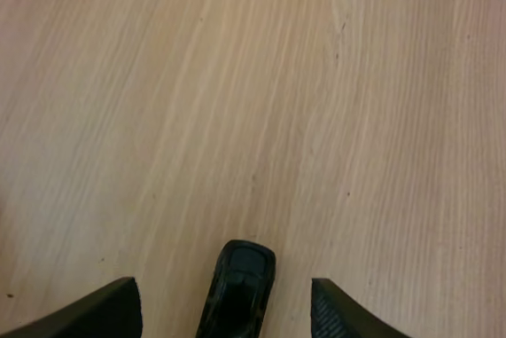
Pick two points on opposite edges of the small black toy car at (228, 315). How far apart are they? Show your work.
Physical span ≈ 2.7 cm
Edges: (203, 308), (261, 325)
Span in the image = √((261 - 203)² + (325 - 308)²) = 60 px
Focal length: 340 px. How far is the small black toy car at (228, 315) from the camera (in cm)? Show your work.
Distance from the camera = focal length · physical span / span in the image = 340 · 2.7 / 60 = 15.3 cm
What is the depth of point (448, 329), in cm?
17.9
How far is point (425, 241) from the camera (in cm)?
18.9
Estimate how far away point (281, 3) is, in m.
0.216
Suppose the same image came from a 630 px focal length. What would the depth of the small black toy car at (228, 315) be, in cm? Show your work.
Distance from the camera = focal length · physical span / span in the image = 630 · 2.7 / 60 = 28.4 cm
